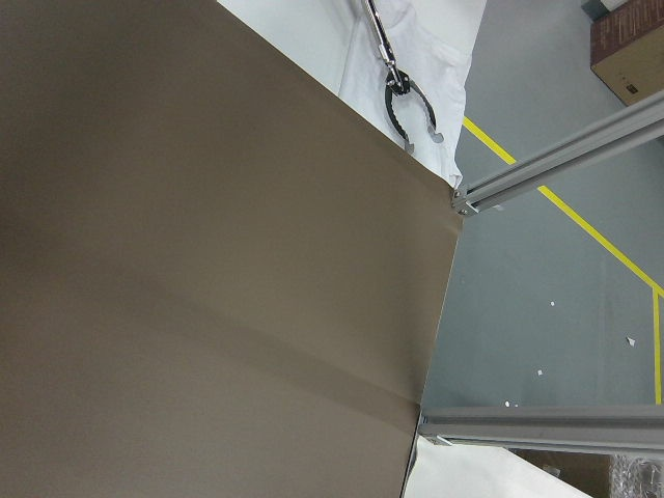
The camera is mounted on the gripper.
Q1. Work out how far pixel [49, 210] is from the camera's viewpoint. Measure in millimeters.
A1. 391 mm.

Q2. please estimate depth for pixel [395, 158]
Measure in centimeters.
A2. 63.9 cm.

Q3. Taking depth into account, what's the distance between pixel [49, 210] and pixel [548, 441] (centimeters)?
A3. 45.7 cm.

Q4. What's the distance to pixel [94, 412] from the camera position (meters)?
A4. 0.367 m.

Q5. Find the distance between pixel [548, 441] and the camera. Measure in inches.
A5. 15.9 in.

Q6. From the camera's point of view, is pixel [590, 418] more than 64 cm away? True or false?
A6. False.

